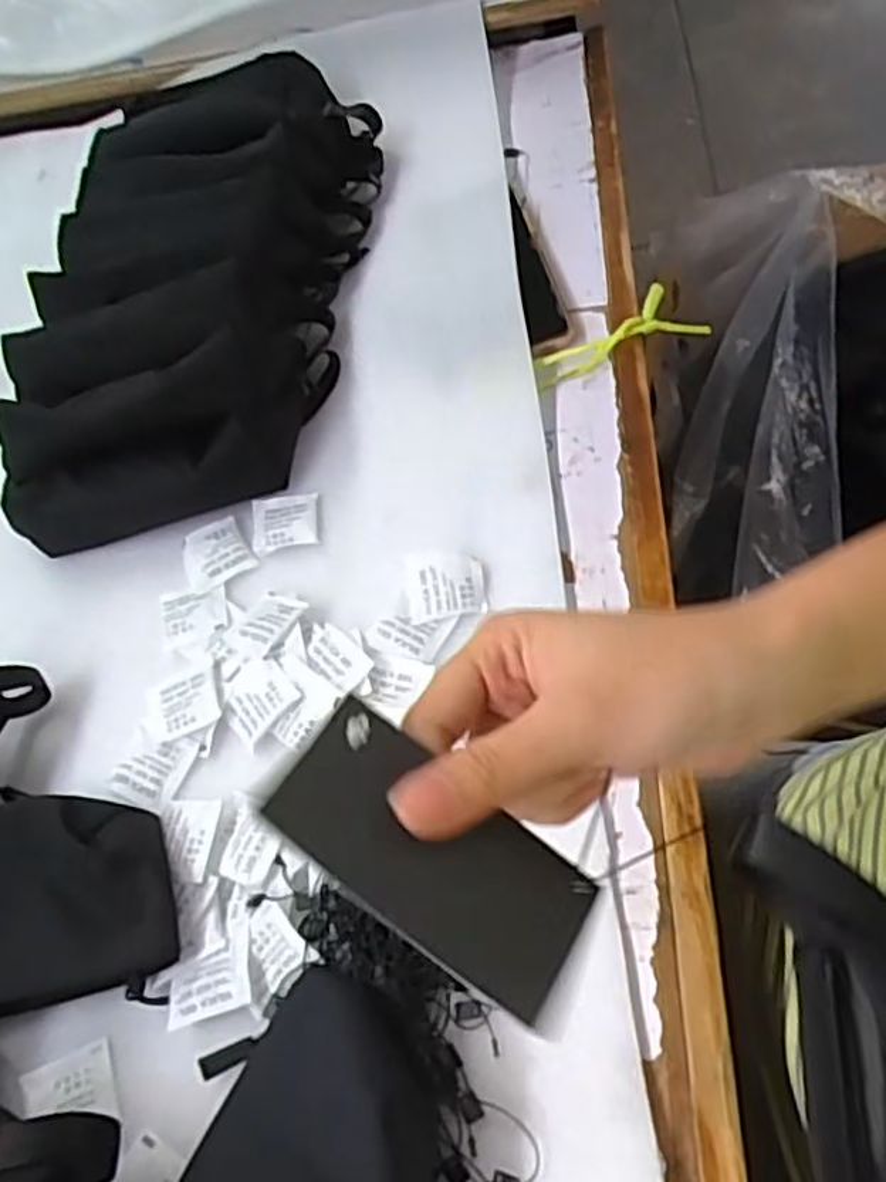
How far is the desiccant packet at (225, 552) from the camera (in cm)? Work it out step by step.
Endpoints: (185, 571), (245, 539)
True size ≈ 4.0 cm
Size in the image = √((245 − 185)² + (571 − 539)²) = 68 px
Focal length ≈ 880 px
Depth = focal length × true size ÷ size in the image = 880 × 4.0 ÷ 68 = 51.8 cm
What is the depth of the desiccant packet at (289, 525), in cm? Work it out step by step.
Endpoints: (252, 525), (319, 525)
True size ≈ 4.0 cm
Size in the image = 319 − 252 = 67 px
Depth = focal length × true size ÷ size in the image = 880 × 4.0 ÷ 67 = 52.5 cm
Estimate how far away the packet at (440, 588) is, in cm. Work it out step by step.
Endpoints: (404, 588), (486, 588)
True size ≈ 4.4 cm
Size in the image = 486 − 404 = 82 px
Depth = focal length × true size ÷ size in the image = 880 × 4.4 ÷ 82 = 47.2 cm
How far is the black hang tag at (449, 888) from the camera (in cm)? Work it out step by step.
Endpoints: (298, 756), (564, 966)
True size ≈ 8.8 cm
Size in the image = √((564 − 298)² + (966 − 756)²) = 339 px
Depth = focal length × true size ÷ size in the image = 880 × 8.8 ÷ 339 = 22.8 cm
